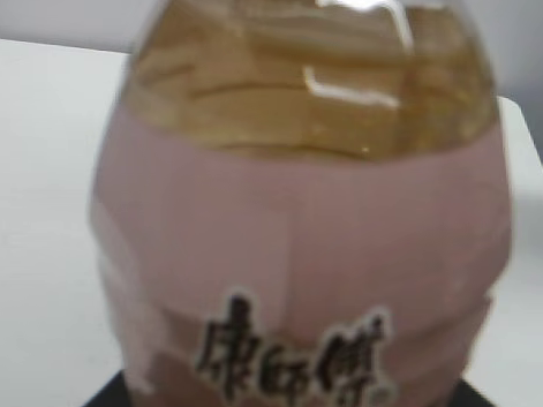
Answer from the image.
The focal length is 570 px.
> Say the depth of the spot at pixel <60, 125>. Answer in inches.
The depth is 16.4 inches.
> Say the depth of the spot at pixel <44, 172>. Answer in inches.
The depth is 14.1 inches.
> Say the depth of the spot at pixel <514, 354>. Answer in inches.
The depth is 9.5 inches.
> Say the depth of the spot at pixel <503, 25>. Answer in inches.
The depth is 18.5 inches.
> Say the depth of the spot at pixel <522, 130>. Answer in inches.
The depth is 17.1 inches.
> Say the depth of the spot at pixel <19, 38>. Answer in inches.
The depth is 23.2 inches.
